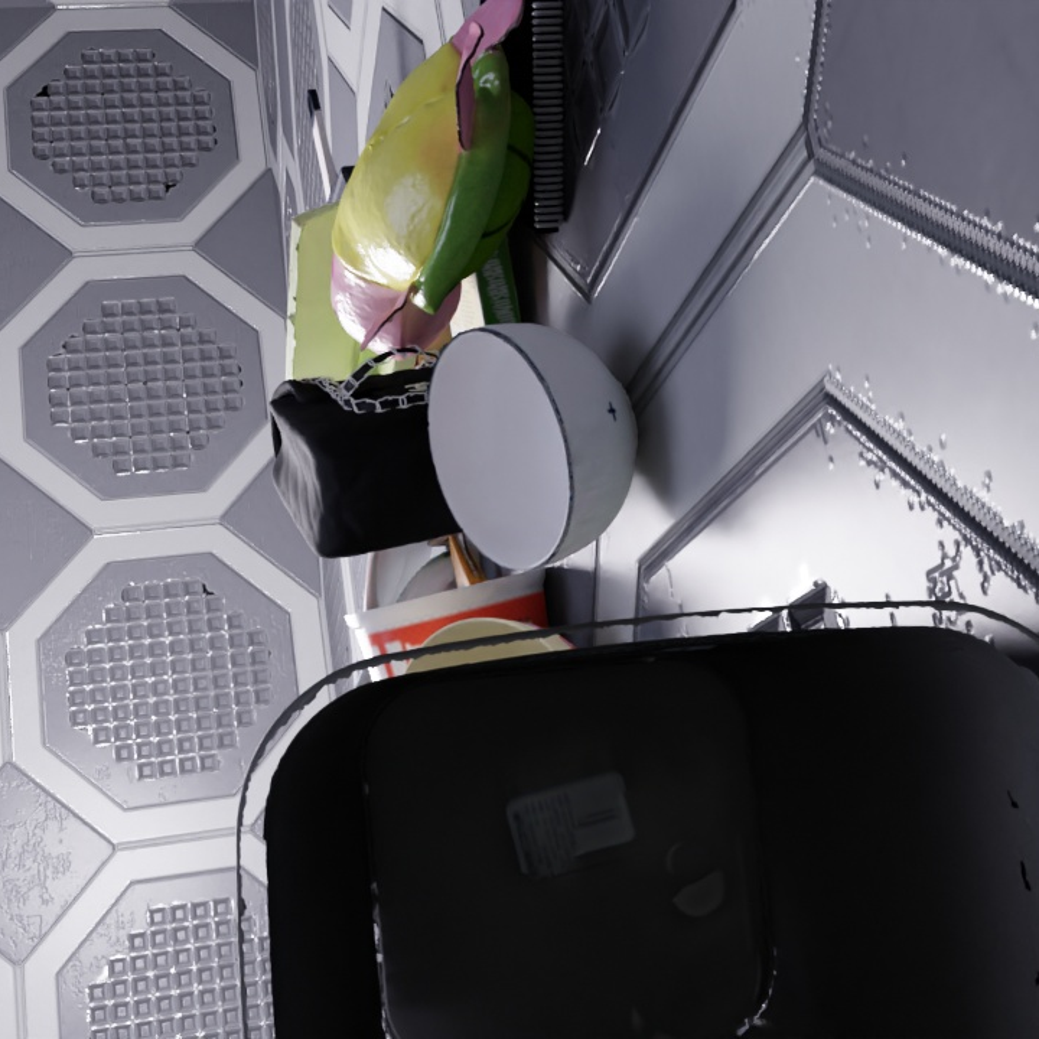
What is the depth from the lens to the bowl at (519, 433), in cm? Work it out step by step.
Edge pixels: (529, 323), (529, 571)
Actual size across the line of sight ≈ 11.5 cm
Size in the image = 571 − 323 = 248 px
Focal length ≈ 1320 px
Distance = focal length × actual size ÷ size in the image = 1320 × 11.5 ÷ 248 = 61.2 cm
